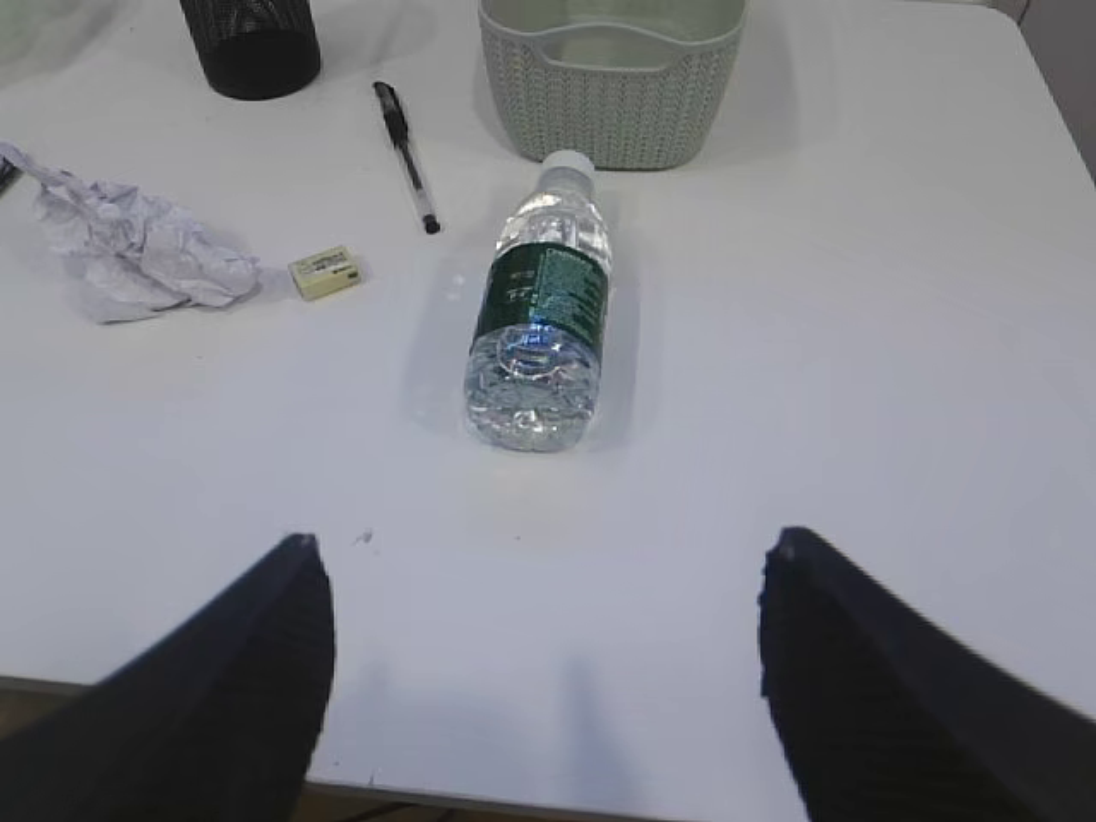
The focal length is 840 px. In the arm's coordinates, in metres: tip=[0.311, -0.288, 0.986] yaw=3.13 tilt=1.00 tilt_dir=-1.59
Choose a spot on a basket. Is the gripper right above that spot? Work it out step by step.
Basket: at (608, 86)
Going straight down, the gripper lands at: (533, 781)
Gap right in the image ≈ 0.044 m
Gap up in the image ≈ 0.341 m
Image right, in the arm's axes = (cos(yaw), sin(yaw)) = (cos(3.13), sin(3.13)) = (-1.000, 0.012)
Image up, in the arm's axes = (-sin(yaw), cos(yaw)) = (-0.012, -1.000)
Move = gap right * image right + gap up * image up = 0.044 * (-1.000, 0.012) + 0.341 * (-0.012, -1.000) = (-0.048, -0.340) m
Target = tip + move = (0.311, -0.288) + (-0.048, -0.340) = (0.263, -0.628) m
Length of the move = sqrt((-0.048)^2 + (-0.340)^2) = 0.343 m
Lined up (within 0.02 m)? 0.343 >= 0.02, so no
